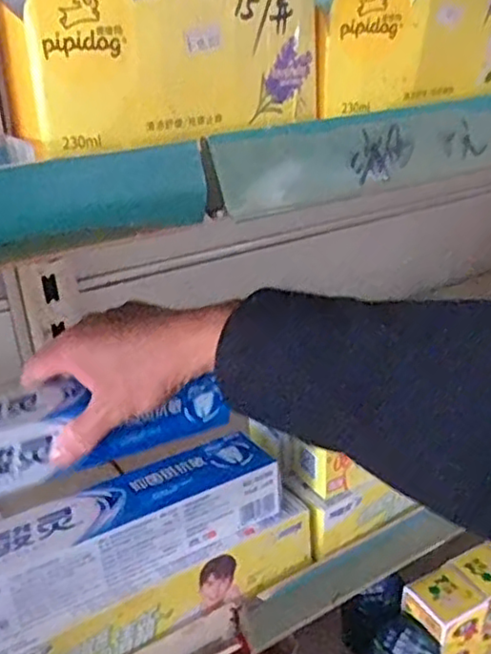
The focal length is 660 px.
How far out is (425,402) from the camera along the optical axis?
0.368 meters

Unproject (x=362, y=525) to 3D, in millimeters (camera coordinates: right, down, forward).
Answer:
(89, 151, 496)

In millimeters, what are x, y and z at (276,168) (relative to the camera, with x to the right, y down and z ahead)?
(16, -79, 338)

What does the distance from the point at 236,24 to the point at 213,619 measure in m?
0.358

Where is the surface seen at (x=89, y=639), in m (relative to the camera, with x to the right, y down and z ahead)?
(-0.094, 0.187, 0.388)

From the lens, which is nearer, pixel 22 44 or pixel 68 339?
pixel 22 44

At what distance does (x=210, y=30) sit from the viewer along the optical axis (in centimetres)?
33.1

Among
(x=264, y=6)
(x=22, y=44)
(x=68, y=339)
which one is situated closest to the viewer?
(x=22, y=44)

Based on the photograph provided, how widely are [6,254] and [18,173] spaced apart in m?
0.034

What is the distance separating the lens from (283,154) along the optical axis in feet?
1.114

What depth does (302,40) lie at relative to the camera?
0.373m

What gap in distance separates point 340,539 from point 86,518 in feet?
0.661

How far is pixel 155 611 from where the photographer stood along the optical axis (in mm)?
410

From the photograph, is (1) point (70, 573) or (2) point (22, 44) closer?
(2) point (22, 44)

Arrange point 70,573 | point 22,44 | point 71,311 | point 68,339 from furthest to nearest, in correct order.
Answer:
point 71,311 > point 68,339 > point 70,573 > point 22,44

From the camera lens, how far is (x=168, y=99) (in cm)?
33.5

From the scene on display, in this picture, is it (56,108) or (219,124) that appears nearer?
(56,108)

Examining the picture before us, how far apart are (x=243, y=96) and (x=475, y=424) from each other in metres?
0.214

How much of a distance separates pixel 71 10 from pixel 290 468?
340mm

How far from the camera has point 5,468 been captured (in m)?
0.434

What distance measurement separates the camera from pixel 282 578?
18.30 inches

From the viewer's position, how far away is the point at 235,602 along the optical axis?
1.453ft

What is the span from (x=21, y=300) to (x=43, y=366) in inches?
8.87
